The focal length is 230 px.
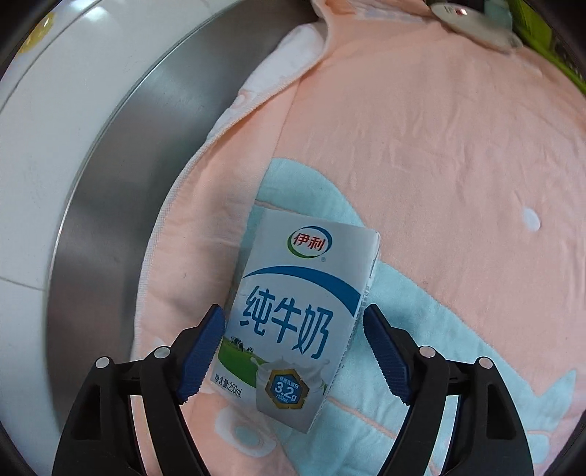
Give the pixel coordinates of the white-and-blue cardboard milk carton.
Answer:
(293, 314)

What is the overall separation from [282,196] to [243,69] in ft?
0.478

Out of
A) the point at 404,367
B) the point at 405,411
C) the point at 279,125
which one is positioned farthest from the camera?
the point at 279,125

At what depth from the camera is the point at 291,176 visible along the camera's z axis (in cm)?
17.1

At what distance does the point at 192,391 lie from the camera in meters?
0.068

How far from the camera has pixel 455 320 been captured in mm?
108

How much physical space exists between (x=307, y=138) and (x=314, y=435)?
0.230 meters

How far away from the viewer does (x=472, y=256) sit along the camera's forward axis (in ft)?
0.369

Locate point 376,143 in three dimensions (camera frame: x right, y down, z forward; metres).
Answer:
(0.066, -0.083, 0.153)

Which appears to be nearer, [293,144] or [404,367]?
[404,367]

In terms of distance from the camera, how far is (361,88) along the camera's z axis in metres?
0.168

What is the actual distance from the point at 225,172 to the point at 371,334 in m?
0.150

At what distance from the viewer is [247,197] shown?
164 millimetres

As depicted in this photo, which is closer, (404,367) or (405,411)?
(404,367)

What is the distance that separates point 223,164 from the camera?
0.529 ft

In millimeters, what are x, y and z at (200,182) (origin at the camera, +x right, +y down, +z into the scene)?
(-68, -50, 153)

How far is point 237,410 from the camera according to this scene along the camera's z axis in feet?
0.452

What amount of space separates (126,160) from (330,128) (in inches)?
6.39
